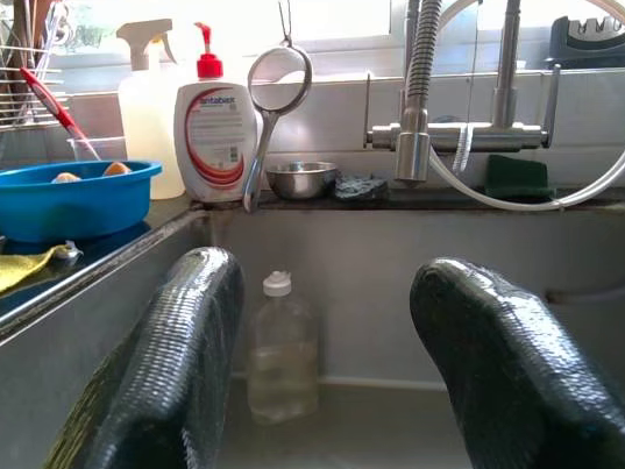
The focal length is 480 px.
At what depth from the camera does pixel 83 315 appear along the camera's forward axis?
1.057 feet

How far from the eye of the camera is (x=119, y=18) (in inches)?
23.88

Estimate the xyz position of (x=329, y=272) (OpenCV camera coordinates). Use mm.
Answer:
(21, 46, 564)

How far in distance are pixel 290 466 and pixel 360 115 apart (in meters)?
0.396

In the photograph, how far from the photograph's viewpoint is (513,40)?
1.555 feet

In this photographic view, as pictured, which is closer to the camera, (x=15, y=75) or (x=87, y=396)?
(x=87, y=396)

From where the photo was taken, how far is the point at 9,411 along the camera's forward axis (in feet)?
0.836

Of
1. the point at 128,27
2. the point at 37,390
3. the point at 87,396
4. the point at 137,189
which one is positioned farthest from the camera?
the point at 128,27

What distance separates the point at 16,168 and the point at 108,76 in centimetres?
17.3

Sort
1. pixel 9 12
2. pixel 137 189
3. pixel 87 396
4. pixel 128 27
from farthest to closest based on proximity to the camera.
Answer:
pixel 128 27 → pixel 9 12 → pixel 137 189 → pixel 87 396

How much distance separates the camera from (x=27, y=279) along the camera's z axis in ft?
1.056

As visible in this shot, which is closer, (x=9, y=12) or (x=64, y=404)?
(x=64, y=404)

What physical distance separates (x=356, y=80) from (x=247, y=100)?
129mm

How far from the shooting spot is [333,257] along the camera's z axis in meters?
0.558

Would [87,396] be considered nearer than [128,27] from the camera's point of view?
Yes

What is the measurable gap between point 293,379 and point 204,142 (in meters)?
0.291

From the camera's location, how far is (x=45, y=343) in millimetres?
285

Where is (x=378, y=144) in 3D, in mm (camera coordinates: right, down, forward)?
(73, -99, 525)

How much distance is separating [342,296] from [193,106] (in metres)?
0.281

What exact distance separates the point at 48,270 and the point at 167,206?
0.683 feet

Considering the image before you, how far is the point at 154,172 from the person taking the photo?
1.452ft

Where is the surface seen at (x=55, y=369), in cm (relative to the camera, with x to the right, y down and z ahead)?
(-16.4, 8.6, 29.2)

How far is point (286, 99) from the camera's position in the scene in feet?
1.812
